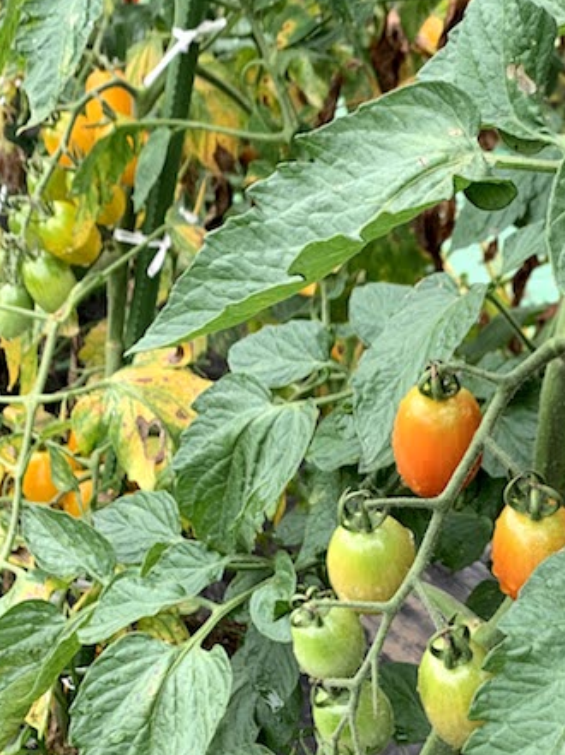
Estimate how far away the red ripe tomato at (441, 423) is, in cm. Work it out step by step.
Edges: (461, 385), (403, 484)
Real size: about 5.7 cm
Size in pixels = sqrt((461 - 403)^2 + (484 - 385)^2) = 115 px
Focal length: about 1370 px
Depth = focal length * real size / size in pixels = 1370 * 5.7 / 115 = 67.9 cm
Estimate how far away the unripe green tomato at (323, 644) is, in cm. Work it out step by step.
Edges: (325, 596), (325, 682)
Real size: about 4.2 cm
Size in pixels = 682 - 596 = 86 px
Depth = focal length * real size / size in pixels = 1370 * 4.2 / 86 = 66.9 cm
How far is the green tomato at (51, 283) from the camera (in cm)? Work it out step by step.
Edges: (21, 266), (71, 294)
Real size: about 5.1 cm
Size in pixels = sqrt((71 - 21)^2 + (294 - 266)^2) = 57 px
Depth = focal length * real size / size in pixels = 1370 * 5.1 / 57 = 122.6 cm
